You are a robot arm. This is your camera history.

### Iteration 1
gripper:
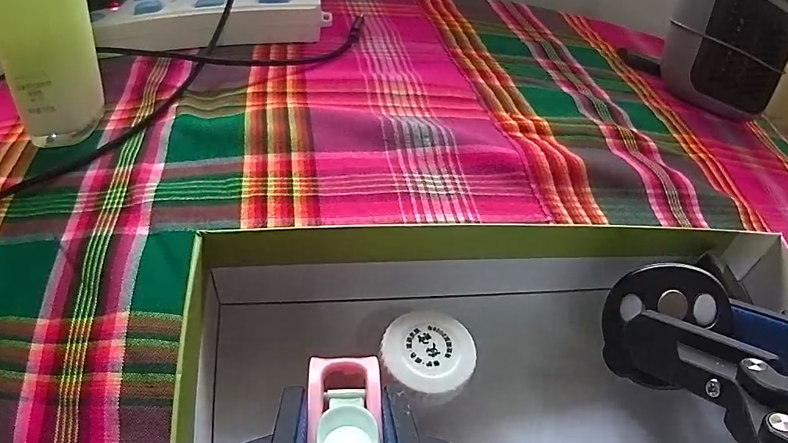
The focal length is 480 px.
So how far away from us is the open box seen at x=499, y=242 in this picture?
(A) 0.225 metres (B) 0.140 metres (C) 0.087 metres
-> B
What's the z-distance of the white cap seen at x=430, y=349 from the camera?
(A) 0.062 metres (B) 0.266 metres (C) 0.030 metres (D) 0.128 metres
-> D

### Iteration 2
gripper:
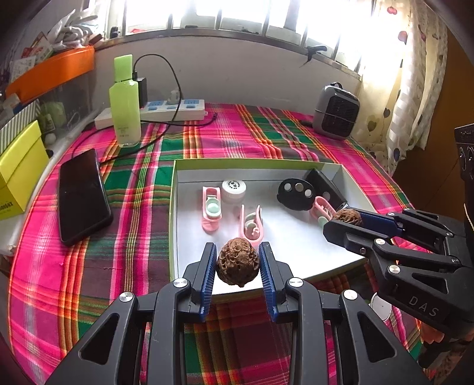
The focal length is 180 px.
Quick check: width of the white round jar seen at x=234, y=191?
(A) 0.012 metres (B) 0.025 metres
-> B
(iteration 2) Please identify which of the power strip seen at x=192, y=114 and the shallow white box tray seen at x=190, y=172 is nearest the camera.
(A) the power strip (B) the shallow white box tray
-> B
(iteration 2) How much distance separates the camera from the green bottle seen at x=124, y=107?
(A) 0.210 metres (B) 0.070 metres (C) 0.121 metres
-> A
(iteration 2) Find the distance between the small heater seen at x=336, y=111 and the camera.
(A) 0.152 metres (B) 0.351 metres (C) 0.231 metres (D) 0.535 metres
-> B
